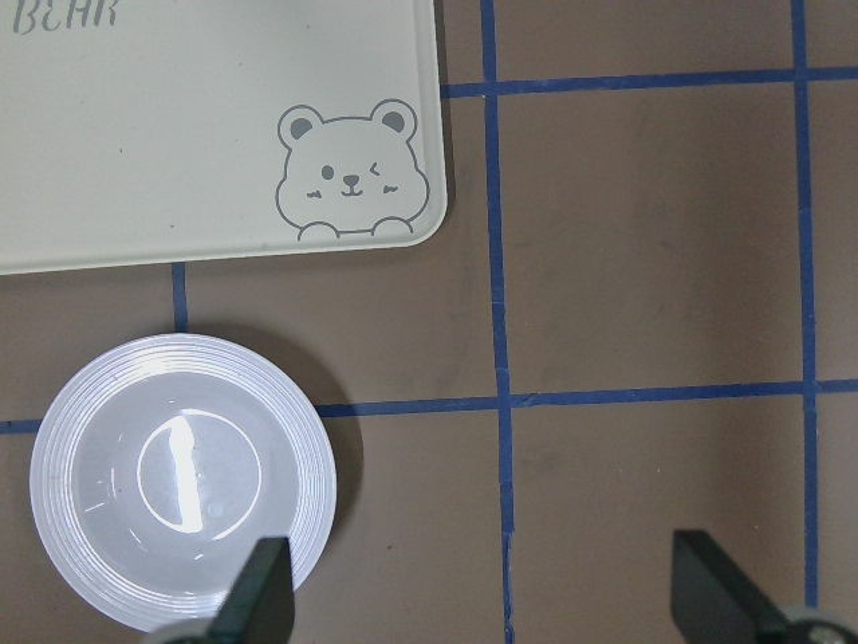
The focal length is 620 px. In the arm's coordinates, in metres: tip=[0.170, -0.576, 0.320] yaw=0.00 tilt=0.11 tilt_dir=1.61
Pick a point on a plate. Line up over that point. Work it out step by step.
Plate: pixel (180, 450)
Where the gripper would land: (451, 405)
Error right in the picture ≈ -0.209 m
Error up in the picture ≈ -0.030 m
Picture right, in the arm's axes = (cos(yaw), sin(yaw)) = (cos(0.00), sin(0.00)) = (1.000, 0.000)
Picture up, in the arm's axes = (-sin(yaw), cos(yaw)) = (0.000, 1.000)
Move = error right * picture right + error up * picture up = -0.209 * (1.000, 0.000) + (-0.030) * (0.000, 1.000) = (-0.209, -0.030) m
New position = tip + move = (0.170, -0.576) + (-0.209, -0.030) = (-0.039, -0.606) m
Distance to move = sqrt((-0.209)^2 + (-0.030)^2) = 0.211 m
Lined up before the move (within 0.02 m)? 0.211 >= 0.02, so no
